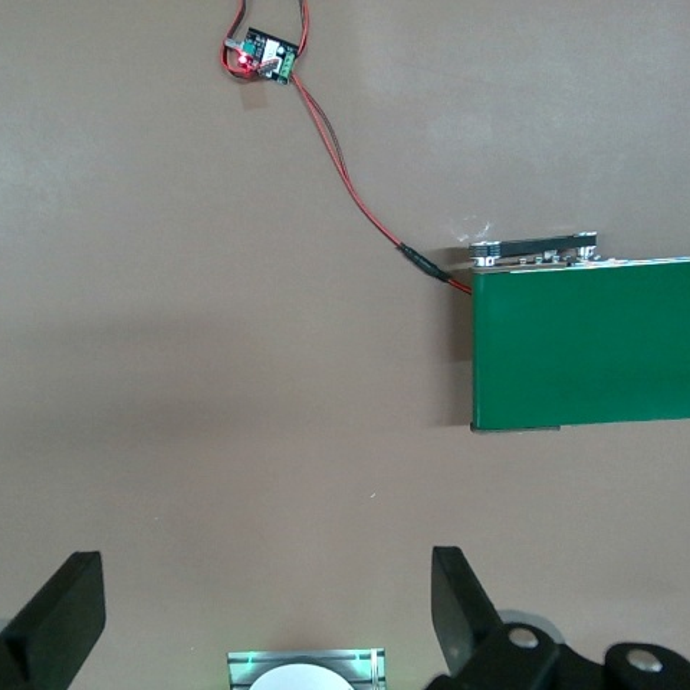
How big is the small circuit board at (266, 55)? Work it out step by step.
Real size: about 4.8 cm
Edges: (242, 46), (292, 66)
Size in pixels = sqrt((292 - 242)^2 + (66 - 46)^2) = 54 px
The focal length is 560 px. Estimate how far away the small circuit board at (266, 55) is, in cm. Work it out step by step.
Distance = focal length * real size / size in pixels = 560 * 4.8 / 54 = 49.8 cm
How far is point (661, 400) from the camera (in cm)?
50.7
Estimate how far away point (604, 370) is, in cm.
50.5
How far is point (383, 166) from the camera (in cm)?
53.7
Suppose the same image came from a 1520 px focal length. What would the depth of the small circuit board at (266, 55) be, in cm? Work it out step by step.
Distance = focal length * real size / size in pixels = 1520 * 4.8 / 54 = 135.1 cm
